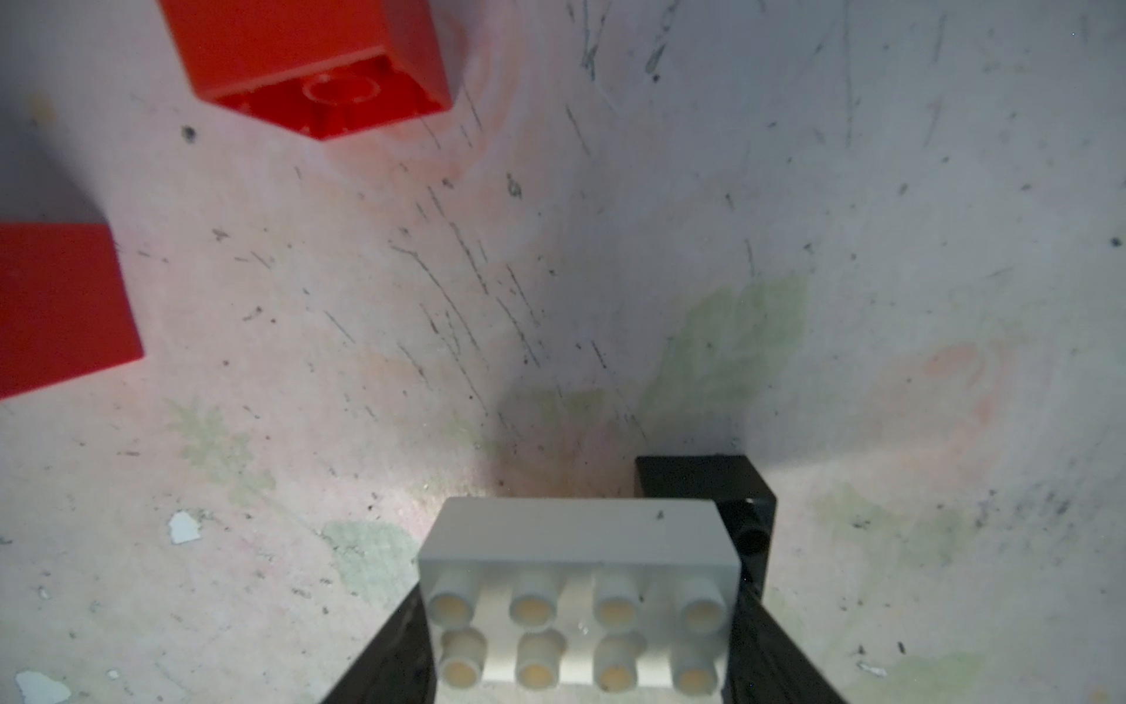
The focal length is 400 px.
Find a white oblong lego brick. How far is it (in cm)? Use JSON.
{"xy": [701, 609], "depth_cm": 7.3}
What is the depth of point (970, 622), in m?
0.128
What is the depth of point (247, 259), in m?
0.099
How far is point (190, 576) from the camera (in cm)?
12.8
